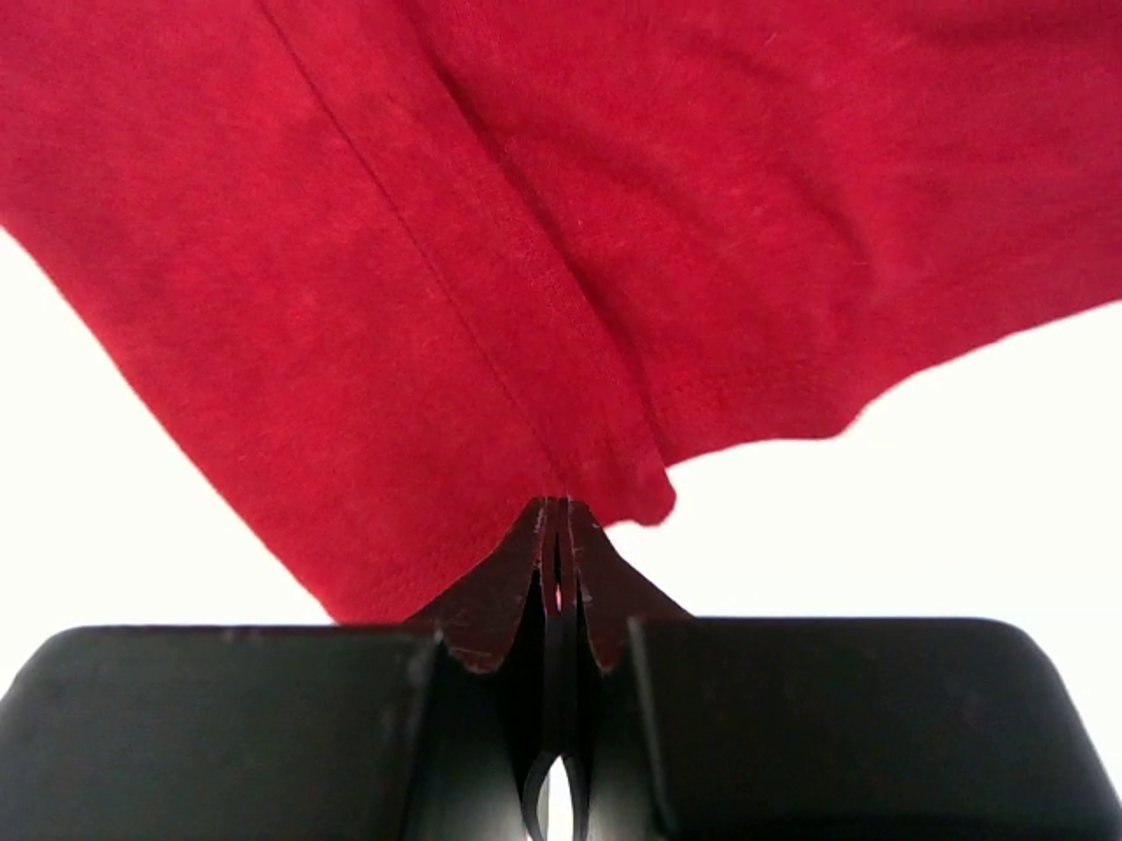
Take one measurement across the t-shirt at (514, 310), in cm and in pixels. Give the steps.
Actual span ≈ 24.8 cm
Endpoints: (76, 310), (1080, 310)
Apparent span = 1080 − 76 = 1004 px
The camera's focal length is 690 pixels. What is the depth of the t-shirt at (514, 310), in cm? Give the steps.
Depth = focal length × actual span / apparent span = 690 × 24.8 / 1004 = 17.0 cm
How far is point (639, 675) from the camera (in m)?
0.032
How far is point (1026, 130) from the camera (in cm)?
15.2
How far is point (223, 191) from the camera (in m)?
0.155
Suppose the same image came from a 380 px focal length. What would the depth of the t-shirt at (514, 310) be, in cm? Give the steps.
Depth = focal length × actual span / apparent span = 380 × 24.8 / 1004 = 9.4 cm
